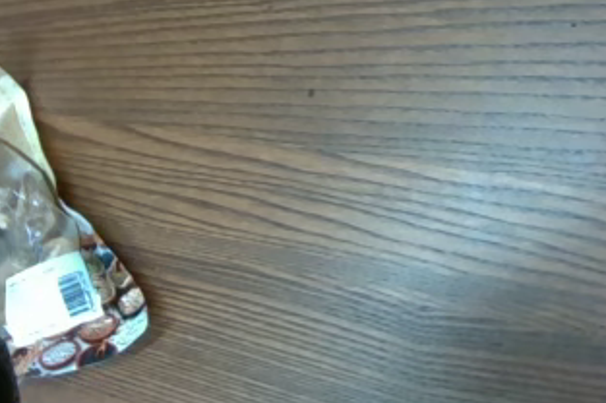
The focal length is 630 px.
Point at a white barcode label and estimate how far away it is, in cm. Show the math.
Location: (53, 303)
Edges: (5, 315), (92, 281)
Apparent size = sqrt((92 - 5)**2 + (315 - 281)**2) = 93 px
True size ~ 5.4 cm
Depth = focal length * true size / apparent size = 630 * 5.4 / 93 = 36.6 cm
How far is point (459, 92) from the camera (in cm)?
33.6
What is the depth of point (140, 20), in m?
0.40
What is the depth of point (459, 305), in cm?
32.0
